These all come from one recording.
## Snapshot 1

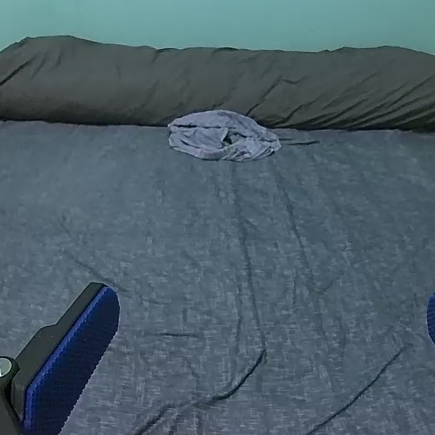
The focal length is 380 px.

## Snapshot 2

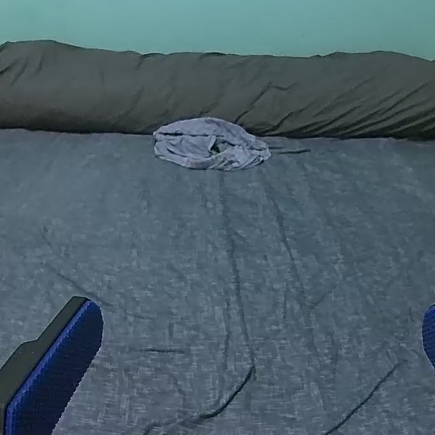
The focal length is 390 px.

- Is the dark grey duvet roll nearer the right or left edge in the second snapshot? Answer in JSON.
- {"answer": "left"}
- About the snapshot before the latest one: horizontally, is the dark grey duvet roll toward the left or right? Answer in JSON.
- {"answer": "left"}
